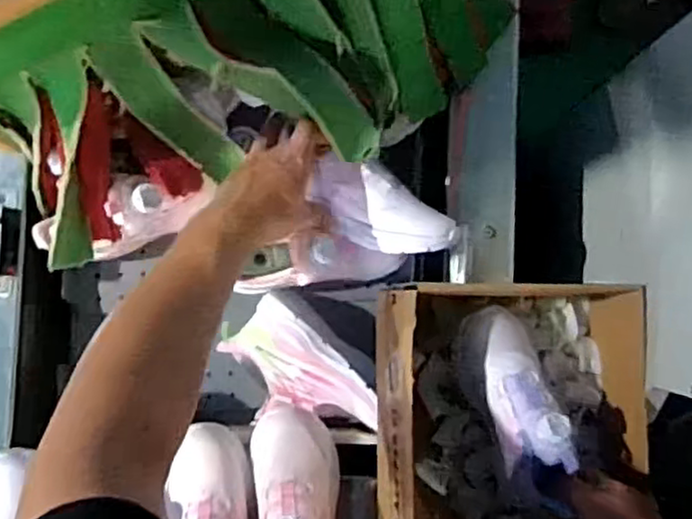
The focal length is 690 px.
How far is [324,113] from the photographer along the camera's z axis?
672 mm

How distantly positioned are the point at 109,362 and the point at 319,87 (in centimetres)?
32.2

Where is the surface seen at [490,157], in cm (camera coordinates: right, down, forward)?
(16.8, -11.6, 77.5)

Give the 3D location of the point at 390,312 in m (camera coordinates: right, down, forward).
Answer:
(0.046, 0.052, 0.669)

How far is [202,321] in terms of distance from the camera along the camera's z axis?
53.3 centimetres

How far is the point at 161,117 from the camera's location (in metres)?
0.674

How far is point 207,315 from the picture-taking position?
1.763 feet

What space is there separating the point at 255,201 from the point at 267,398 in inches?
11.24

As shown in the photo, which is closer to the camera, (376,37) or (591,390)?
(376,37)

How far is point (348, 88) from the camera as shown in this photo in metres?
0.667

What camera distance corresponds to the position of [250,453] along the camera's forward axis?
28.60 inches

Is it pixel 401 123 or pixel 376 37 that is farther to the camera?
pixel 401 123

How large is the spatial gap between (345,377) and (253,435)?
11.1cm

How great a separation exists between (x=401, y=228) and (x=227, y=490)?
1.008ft

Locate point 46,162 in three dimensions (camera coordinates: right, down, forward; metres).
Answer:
(-0.280, -0.093, 0.698)

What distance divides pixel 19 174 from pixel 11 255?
8.5 centimetres

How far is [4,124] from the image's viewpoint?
0.689m

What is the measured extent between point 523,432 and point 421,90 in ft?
1.182

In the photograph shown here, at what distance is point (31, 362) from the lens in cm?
77.2

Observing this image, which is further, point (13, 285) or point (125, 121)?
point (13, 285)

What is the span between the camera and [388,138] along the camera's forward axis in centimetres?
72.8
